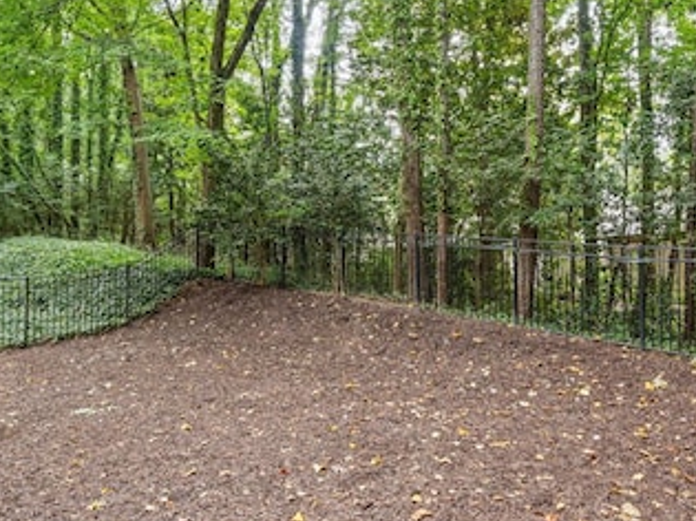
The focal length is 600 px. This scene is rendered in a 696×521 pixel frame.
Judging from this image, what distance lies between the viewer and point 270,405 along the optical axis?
18.1 ft

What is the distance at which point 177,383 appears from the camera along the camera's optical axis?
6.59m

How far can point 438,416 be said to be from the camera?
15.9 feet

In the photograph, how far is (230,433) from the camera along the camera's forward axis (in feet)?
15.9

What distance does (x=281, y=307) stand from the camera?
8.95 meters

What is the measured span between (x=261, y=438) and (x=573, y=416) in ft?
8.07

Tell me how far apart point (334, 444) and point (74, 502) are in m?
1.73

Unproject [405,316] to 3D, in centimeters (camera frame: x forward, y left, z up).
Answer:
(759, -76, -73)

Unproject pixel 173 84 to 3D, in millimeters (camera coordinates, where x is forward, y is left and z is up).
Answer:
(10573, 2954, 2995)

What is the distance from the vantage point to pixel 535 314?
720 centimetres

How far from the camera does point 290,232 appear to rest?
9.82 metres

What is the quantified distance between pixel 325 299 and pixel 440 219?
210 centimetres

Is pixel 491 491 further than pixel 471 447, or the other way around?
pixel 471 447

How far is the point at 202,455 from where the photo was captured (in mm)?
4404

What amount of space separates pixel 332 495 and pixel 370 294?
5.52 meters

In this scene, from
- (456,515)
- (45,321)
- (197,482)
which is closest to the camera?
(456,515)

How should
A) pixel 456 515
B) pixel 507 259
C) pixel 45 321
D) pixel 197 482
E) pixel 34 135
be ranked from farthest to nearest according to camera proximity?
pixel 34 135 → pixel 45 321 → pixel 507 259 → pixel 197 482 → pixel 456 515

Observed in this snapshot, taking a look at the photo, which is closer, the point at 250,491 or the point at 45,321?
the point at 250,491

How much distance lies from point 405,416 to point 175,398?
96.2 inches

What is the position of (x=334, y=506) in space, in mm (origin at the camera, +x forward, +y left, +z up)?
(3497, 67, -1455)

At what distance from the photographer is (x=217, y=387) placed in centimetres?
628

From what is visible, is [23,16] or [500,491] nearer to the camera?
[500,491]

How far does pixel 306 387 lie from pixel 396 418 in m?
1.36
